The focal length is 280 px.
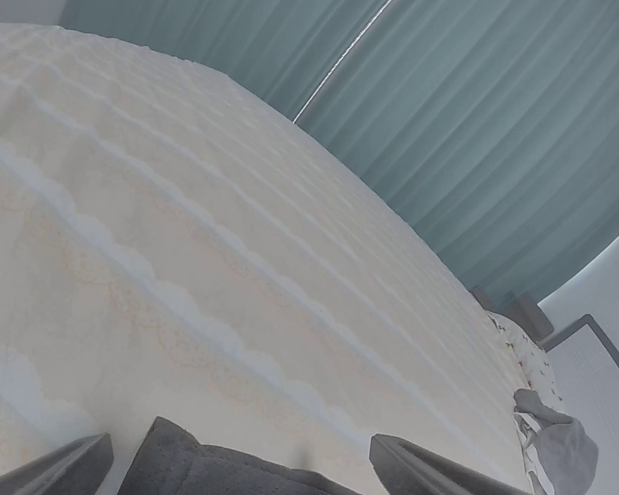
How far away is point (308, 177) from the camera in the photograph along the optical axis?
1.649 ft

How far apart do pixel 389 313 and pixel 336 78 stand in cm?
129.5

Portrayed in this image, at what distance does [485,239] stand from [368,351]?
1.586m

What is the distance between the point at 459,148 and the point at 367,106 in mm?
479

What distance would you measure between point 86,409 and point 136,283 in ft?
0.210

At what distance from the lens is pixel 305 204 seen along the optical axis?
375 millimetres

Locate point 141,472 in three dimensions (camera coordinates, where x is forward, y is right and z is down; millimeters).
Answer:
(60, -50, 71)

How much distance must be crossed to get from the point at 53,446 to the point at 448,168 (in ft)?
5.280

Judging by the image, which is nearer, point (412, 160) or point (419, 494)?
point (419, 494)

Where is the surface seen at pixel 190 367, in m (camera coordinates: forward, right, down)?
(0.105, -0.050, 0.050)

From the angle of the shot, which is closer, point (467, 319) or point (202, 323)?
point (202, 323)

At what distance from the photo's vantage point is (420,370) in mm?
276

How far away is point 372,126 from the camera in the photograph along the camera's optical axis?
1.357 m

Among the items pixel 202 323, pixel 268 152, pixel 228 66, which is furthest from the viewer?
pixel 228 66

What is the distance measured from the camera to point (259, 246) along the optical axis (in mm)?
218

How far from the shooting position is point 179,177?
0.212 metres

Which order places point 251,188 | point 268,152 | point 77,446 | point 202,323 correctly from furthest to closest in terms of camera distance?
point 268,152 → point 251,188 → point 202,323 → point 77,446

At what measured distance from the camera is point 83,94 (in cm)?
21.6

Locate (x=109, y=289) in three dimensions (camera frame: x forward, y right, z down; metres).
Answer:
(0.102, -0.086, 0.016)

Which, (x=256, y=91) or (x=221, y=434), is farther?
(x=256, y=91)

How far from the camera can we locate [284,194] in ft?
1.139

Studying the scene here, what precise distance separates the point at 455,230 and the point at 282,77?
115.0 centimetres

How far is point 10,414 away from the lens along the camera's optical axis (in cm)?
4.4
